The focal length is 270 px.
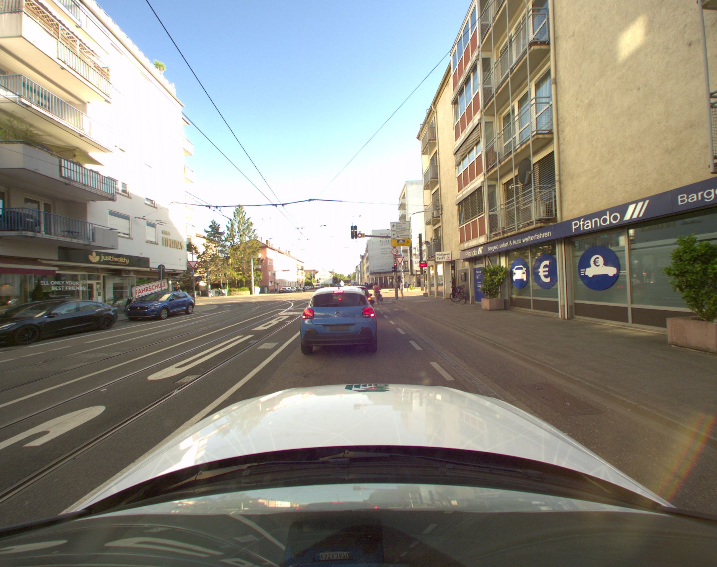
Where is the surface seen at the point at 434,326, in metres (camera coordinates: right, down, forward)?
(2.43, 1.50, 9.20)

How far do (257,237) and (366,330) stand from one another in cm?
6149

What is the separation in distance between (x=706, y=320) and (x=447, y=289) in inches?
568

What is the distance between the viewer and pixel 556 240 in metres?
8.39

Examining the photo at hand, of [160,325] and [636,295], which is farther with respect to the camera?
[160,325]

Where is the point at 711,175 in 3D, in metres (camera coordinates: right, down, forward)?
(5.91, -1.79, 4.56)

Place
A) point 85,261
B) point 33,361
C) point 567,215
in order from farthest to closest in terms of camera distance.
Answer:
point 85,261 > point 567,215 > point 33,361

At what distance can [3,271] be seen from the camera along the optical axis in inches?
426

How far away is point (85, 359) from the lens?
244 inches

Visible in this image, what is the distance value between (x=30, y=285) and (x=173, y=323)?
7.22 m

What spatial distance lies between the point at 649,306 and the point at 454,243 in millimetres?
11315

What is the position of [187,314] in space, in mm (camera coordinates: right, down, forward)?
(-11333, 2107, 17320)

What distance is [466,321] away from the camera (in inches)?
356

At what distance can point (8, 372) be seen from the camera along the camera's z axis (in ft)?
17.7

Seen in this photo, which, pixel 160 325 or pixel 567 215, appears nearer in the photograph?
pixel 567 215

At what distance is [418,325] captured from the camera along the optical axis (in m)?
9.54

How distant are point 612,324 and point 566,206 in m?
3.54

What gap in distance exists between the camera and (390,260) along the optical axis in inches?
2926

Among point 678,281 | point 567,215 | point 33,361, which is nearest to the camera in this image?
point 678,281

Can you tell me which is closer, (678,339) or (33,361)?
(678,339)

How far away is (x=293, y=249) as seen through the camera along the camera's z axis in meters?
28.8

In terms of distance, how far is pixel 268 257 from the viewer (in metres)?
71.1

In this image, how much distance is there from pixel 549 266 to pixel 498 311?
254cm
